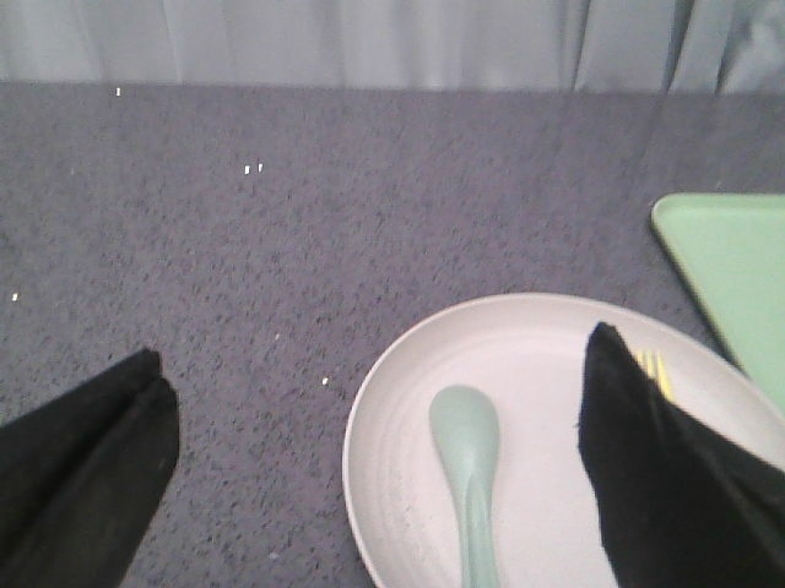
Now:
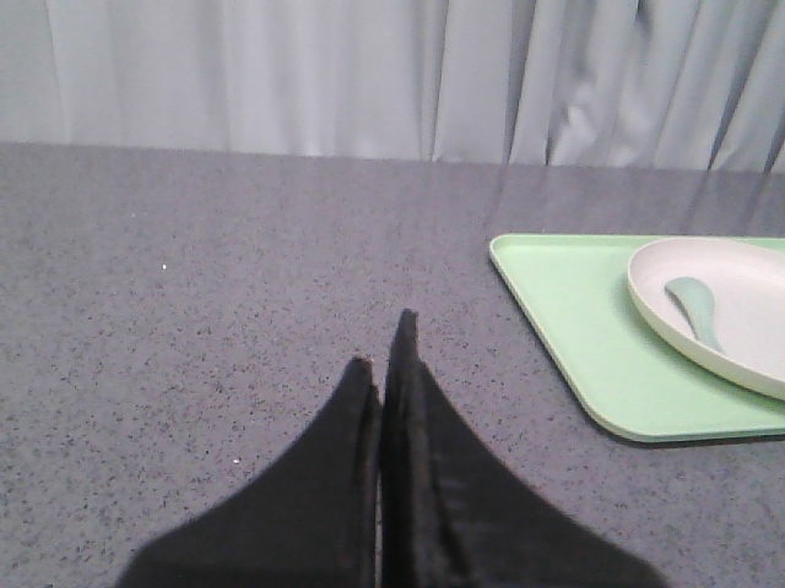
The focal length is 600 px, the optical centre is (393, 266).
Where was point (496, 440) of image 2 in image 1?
hidden
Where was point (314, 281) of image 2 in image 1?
[442, 254]
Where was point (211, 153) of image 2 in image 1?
[325, 90]
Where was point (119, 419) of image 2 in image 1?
[240, 428]
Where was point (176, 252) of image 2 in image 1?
[291, 217]
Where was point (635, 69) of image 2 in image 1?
out of view
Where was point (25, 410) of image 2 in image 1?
hidden
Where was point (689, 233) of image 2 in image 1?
out of view
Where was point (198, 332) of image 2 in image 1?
[317, 320]
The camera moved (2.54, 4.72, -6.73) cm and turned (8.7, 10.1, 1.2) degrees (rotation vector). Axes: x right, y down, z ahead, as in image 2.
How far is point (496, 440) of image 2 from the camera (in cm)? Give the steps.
In image 1: hidden, so can't triangulate
Depth ≈ 37.0 cm
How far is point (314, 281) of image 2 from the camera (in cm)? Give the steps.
In image 1: (442, 254)
Lens distortion: small
Corrected for the turn = (442, 254) rotated by (-8.7, -10.1, -1.2) degrees = (336, 346)
Shift in y = 346 − 281 = 65 px
Pixels from centre = 346 − 266 = 80 px
Depth = (focal length × move down − pixels from centre × move ahead) / shift = (600 × 4.72 − 80 × (-6.73)) / 65 = (2832 − (-538.4)) / 65 = 3370.4 / 65 = 51.9 cm
